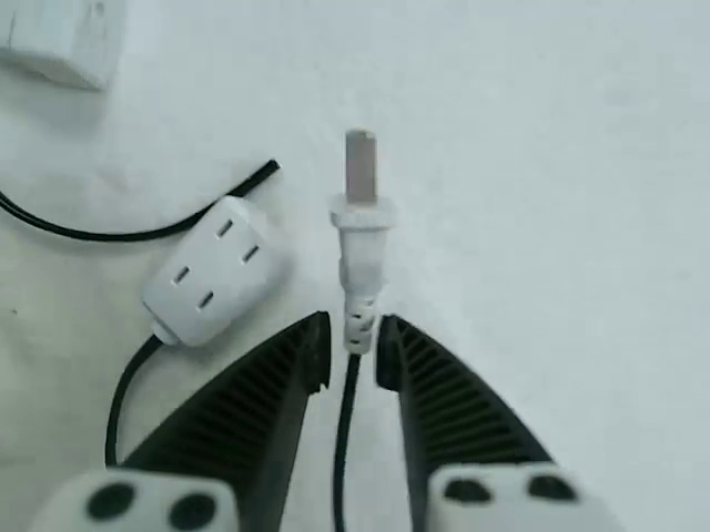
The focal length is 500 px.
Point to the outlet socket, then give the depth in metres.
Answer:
(212, 283), 0.161 metres

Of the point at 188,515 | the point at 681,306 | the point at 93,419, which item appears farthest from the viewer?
the point at 93,419

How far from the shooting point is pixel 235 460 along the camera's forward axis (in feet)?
0.276

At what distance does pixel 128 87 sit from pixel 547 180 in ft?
0.499

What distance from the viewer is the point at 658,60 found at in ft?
0.542

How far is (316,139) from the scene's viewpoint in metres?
0.177

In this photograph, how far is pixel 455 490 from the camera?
0.244 ft

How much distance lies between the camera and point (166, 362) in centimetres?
18.4

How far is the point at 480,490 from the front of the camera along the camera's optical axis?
0.074 m

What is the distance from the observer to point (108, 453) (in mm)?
182

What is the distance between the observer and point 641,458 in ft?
0.551

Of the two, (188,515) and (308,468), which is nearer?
(188,515)

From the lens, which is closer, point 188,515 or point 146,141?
point 188,515

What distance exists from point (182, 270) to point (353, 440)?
0.083 metres

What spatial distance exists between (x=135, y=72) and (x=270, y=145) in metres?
0.057

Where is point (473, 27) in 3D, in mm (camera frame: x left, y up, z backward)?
(-42, 78, -171)

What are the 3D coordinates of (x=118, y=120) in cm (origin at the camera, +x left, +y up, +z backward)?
(8.4, 5.1, -18.5)

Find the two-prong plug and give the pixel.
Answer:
[357, 216]
